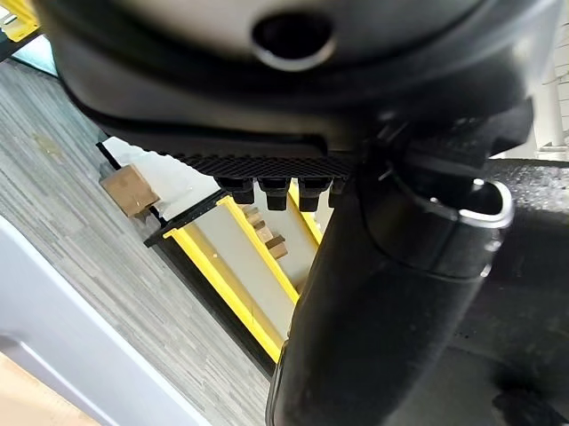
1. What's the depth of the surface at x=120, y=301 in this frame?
The camera is 104.8 centimetres from the surface at x=120, y=301.
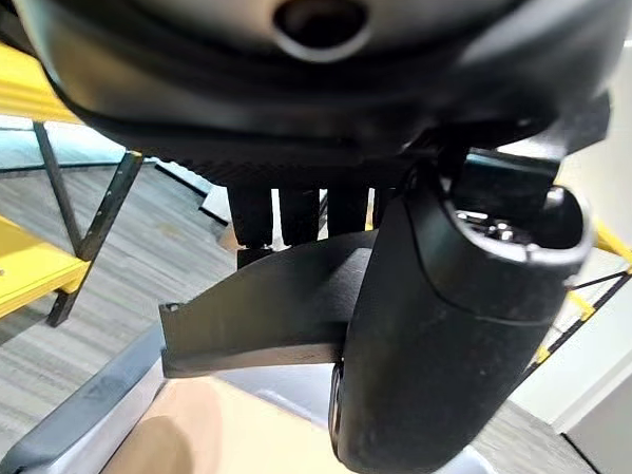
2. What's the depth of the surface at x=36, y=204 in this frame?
The camera is 110.7 centimetres from the surface at x=36, y=204.
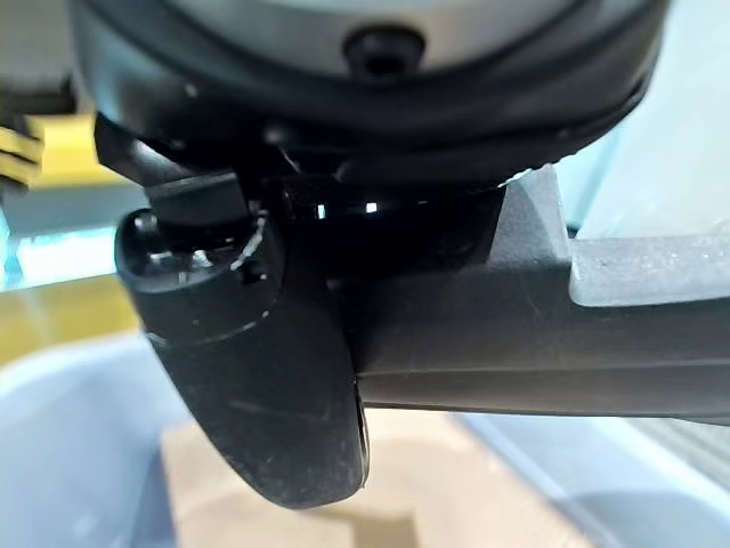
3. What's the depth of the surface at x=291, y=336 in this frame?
The camera is 7.3 centimetres from the surface at x=291, y=336.
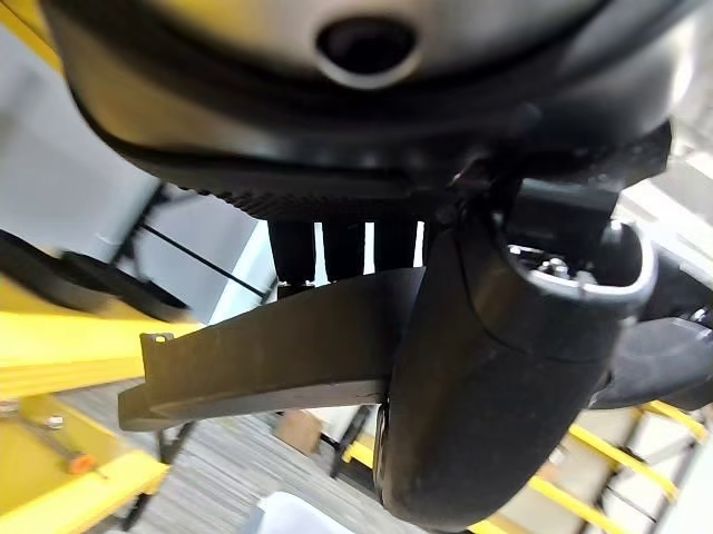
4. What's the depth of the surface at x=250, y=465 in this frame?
The camera is 146.6 centimetres from the surface at x=250, y=465.
